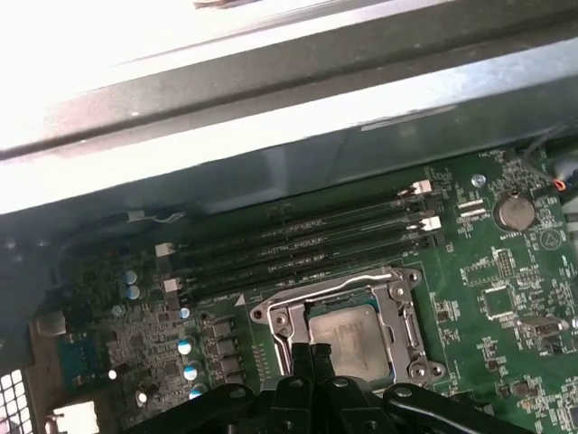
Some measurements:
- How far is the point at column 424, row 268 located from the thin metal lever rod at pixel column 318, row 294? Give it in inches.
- 2.5 in
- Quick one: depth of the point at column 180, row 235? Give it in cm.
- 21.4 cm
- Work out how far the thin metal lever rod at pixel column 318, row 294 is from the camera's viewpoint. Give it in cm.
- 20.9 cm
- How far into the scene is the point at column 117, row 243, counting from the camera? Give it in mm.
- 213 mm
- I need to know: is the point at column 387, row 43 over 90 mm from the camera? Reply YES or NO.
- NO
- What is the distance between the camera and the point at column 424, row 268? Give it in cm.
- 21.1 cm
